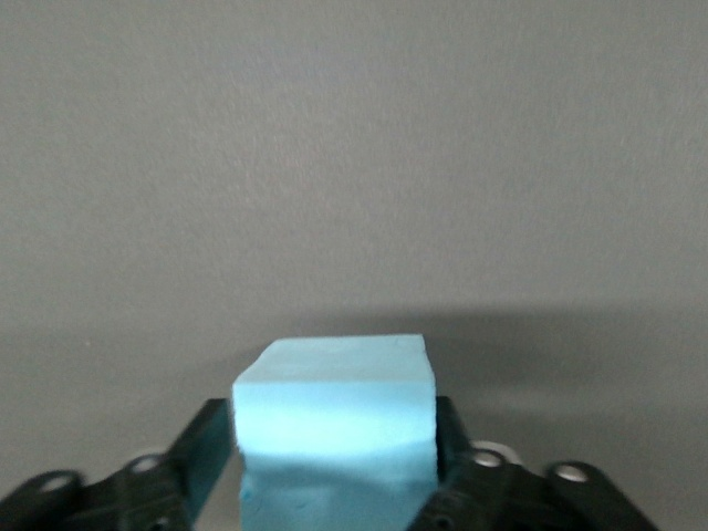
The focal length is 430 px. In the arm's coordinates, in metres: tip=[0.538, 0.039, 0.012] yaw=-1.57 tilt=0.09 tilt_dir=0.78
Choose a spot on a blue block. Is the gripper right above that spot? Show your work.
Blue block: pixel (332, 415)
Going straight down, the gripper lands at: (330, 432)
Gap right in the image ≈ 0.007 m
Gap up in the image ≈ 0.023 m
Image right, in the arm's axes = (cos(yaw), sin(yaw)) = (cos(-1.57), sin(-1.57)) = (0.001, -1.000)
Image up, in the arm's axes = (-sin(yaw), cos(yaw)) = (1.000, 0.001)
Move = gap right × image right + gap up × image up = 0.007 × (0.001, -1.000) + 0.023 × (1.000, 0.001) = (0.023, -0.007) m
Goal = tip + move = (0.538, 0.039) + (0.023, -0.007) = (0.561, 0.032) m
Length of the move = √(0.023² + (-0.007)²) = 0.024 m
Lined up (within 0.02 m)? 0.024 ≥ 0.02, so no
